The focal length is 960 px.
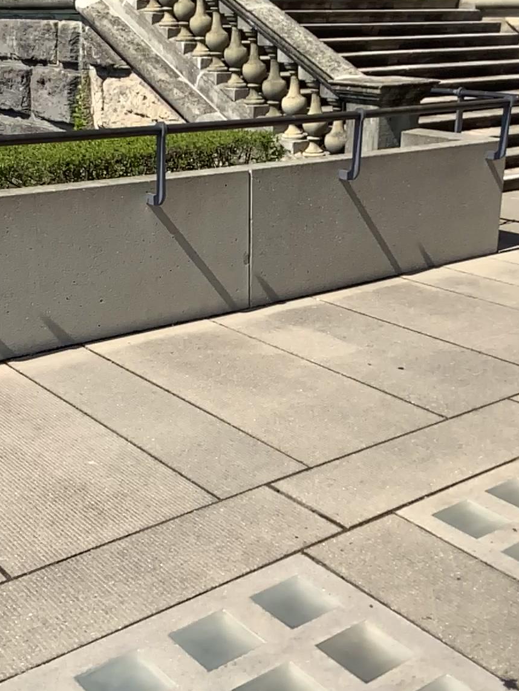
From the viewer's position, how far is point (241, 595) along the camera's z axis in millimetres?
2674

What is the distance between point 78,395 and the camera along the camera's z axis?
158 inches

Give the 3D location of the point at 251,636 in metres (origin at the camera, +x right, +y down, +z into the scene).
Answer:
(-0.02, 0.74, 2.50)

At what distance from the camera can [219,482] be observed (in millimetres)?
3344

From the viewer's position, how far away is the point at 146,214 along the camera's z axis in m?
4.77

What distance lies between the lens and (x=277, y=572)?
279 cm

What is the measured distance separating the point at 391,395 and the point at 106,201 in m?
1.68

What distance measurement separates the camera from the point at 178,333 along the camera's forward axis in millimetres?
4841

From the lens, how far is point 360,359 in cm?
448

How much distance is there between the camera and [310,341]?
4.73 metres

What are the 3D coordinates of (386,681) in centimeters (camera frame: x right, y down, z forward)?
(30, 80, 235)

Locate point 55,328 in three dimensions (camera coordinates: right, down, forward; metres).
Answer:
(-0.97, -0.08, 4.56)

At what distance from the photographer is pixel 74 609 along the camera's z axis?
2.61 metres

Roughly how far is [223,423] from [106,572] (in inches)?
44.4
